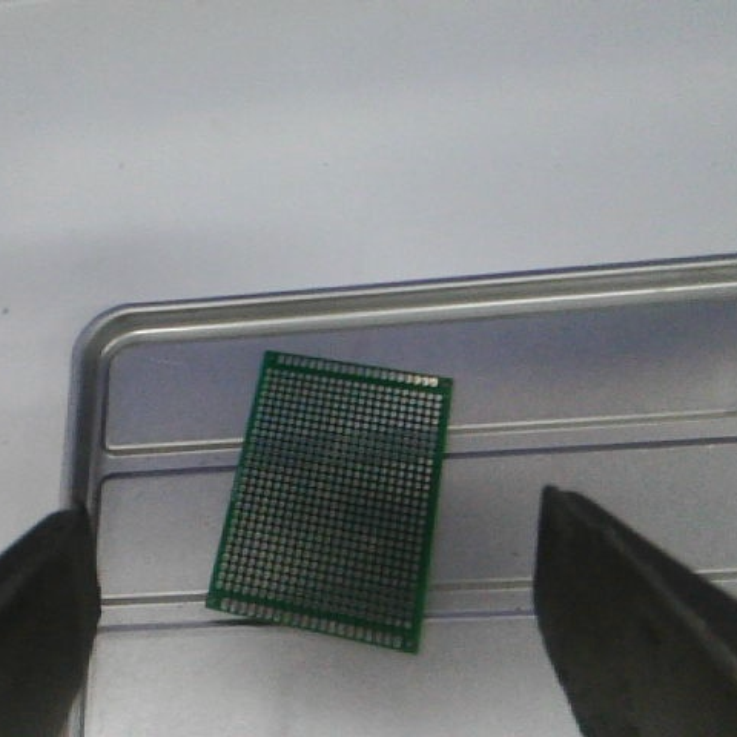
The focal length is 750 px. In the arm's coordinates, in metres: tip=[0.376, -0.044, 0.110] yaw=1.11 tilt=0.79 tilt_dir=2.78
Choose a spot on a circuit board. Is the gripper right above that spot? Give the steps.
Circuit board: pixel (337, 498)
Where the gripper would land: (358, 620)
Gap right in the picture ~ -0.004 m
Gap up in the picture ~ 0.034 m
Picture right, in the arm's axes = (cos(yaw), sin(yaw)) = (cos(1.11), sin(1.11)) = (0.445, 0.896)
Picture up, in the arm's axes = (-sin(yaw), cos(yaw)) = (-0.896, 0.445)
Move = gap right * picture right + gap up * picture up = -0.004 * (0.445, 0.896) + 0.034 * (-0.896, 0.445) = (-0.032, 0.012) m
Goal = tip + move = (0.376, -0.044) + (-0.032, 0.012) = (0.344, -0.032) m
Distance to move = sqrt((-0.032)**2 + 0.012**2) = 0.034 m
Lined up (within 0.02 m)? 0.034 >= 0.02, so no
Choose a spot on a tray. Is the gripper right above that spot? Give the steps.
Tray: pixel (123, 346)
Where the gripper would land: (358, 620)
Gap right in the picture ~ -0.074 m
Gap up in the picture ~ 0.087 m
Picture right, in the arm's axes = (cos(yaw), sin(yaw)) = (cos(1.11), sin(1.11)) = (0.445, 0.896)
Picture up, in the arm's axes = (-sin(yaw), cos(yaw)) = (-0.896, 0.445)
Move = gap right * picture right + gap up * picture up = -0.074 * (0.445, 0.896) + 0.087 * (-0.896, 0.445) = (-0.111, -0.028) m
Goal = tip + move = (0.376, -0.044) + (-0.111, -0.028) = (0.265, -0.072) m
Distance to move = sqrt((-0.111)**2 + (-0.028)**2) = 0.114 m
Lined up (within 0.02 m)? 0.114 >= 0.02, so no
